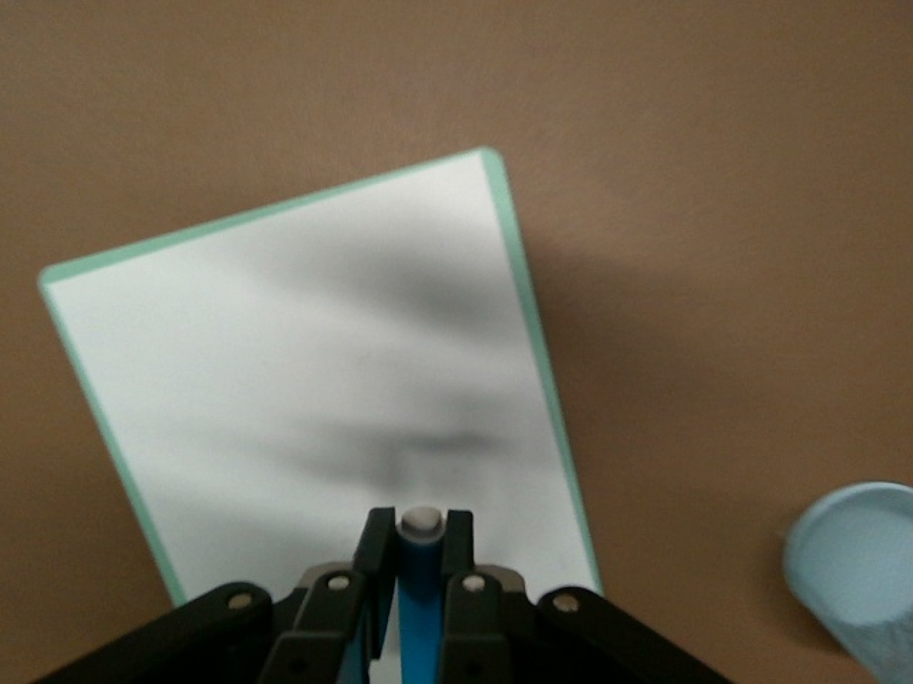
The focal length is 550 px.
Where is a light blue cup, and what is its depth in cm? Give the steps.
Position in the image: (863, 569)
Endpoints: (848, 486), (848, 651)
Size in the image = 651 - 486 = 165 px
Physical size ≈ 8.5 cm
Distance = focal length · physical size / size in the image = 550 · 8.5 / 165 = 28.3 cm
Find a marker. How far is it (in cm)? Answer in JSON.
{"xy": [422, 612], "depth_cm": 15.9}
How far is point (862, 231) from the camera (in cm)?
25.3
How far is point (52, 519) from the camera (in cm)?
28.6
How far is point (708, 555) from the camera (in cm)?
28.7
